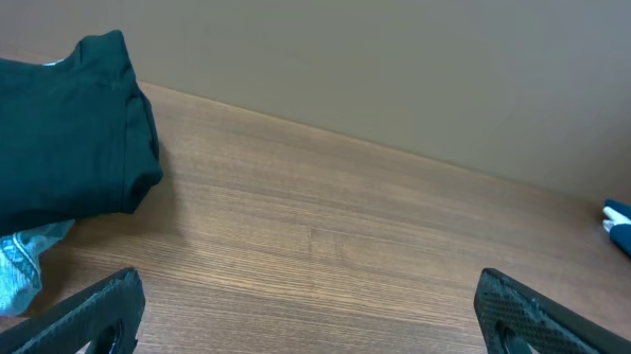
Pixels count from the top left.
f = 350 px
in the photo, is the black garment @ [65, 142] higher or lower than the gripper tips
The black garment @ [65, 142] is higher in the photo.
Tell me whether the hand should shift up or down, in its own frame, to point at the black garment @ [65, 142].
It's down.
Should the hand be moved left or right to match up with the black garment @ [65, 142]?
Should be left.
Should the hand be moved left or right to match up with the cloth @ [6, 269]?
Should be left.
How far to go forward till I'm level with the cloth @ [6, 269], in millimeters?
The cloth @ [6, 269] is 83 millimeters ahead.
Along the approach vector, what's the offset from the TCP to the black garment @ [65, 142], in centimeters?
Approx. 16.4 centimeters.
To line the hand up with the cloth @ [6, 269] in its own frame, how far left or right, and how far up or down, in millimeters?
The gripper should go 182 millimeters left and 74 millimeters down.
